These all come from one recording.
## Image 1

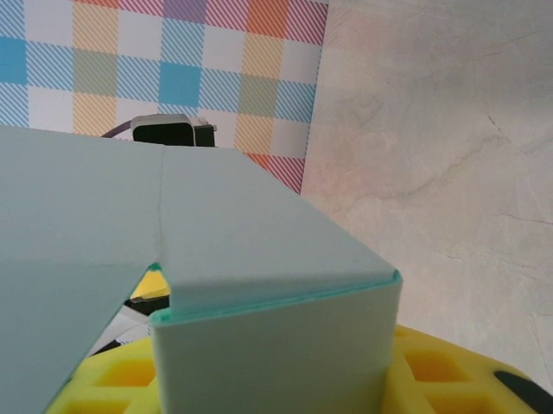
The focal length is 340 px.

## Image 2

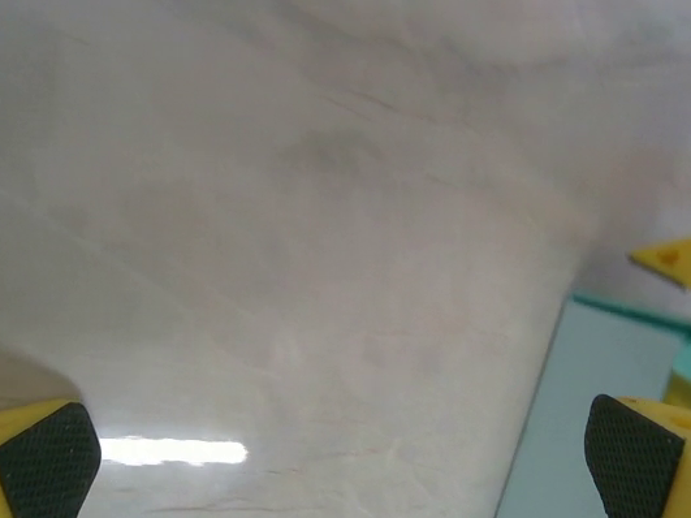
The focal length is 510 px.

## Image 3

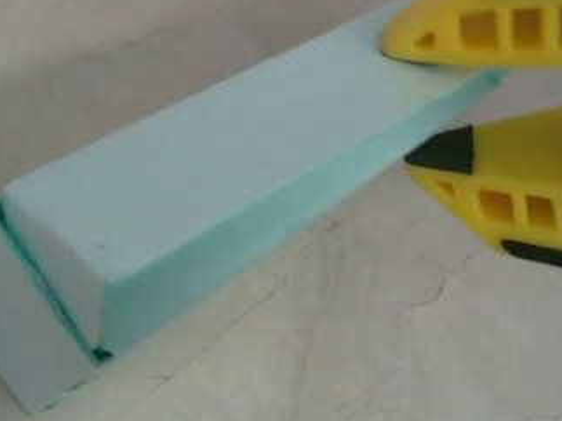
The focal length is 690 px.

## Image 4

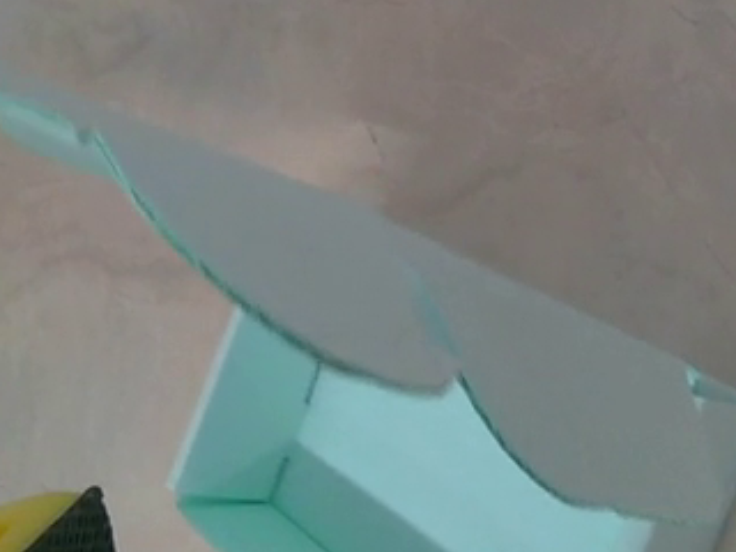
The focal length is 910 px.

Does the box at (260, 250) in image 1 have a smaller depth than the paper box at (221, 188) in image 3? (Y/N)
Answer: Y
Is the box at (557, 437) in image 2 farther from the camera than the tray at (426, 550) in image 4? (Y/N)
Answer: N
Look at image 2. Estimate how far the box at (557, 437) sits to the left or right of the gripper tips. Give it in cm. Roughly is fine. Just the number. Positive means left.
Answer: -8
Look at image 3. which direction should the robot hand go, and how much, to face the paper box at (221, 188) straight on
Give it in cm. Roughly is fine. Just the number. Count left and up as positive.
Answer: (1, 0)
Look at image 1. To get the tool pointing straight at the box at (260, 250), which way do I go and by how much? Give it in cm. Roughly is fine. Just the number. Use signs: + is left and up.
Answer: (0, 4)
